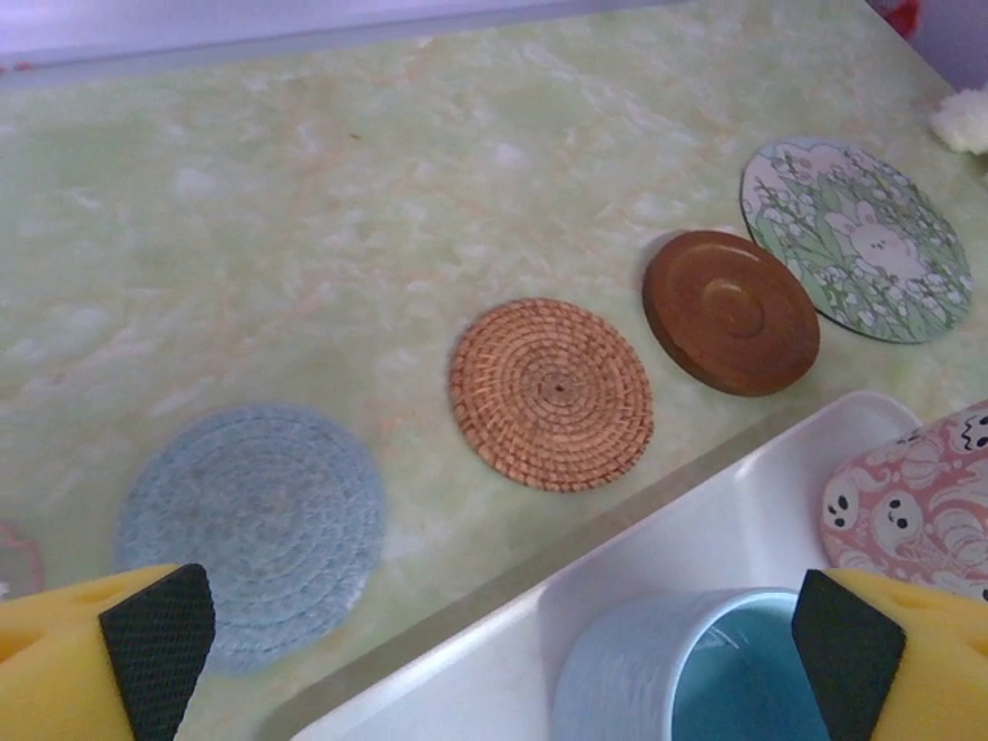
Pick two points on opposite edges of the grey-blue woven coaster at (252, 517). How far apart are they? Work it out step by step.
Real span ~ 10.4 cm
Opposite edges: (178, 435), (338, 623)
Span in the image = sqrt((338 - 178)**2 + (623 - 435)**2) = 247 px
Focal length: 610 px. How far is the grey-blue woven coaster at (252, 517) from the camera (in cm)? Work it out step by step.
Distance = focal length * real span / span in the image = 610 * 10.4 / 247 = 25.7 cm
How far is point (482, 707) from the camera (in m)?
0.238
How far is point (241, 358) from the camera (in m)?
0.284
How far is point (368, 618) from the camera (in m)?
0.246
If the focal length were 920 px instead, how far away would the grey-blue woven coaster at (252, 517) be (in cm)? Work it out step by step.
Distance = focal length * real span / span in the image = 920 * 10.4 / 247 = 38.7 cm
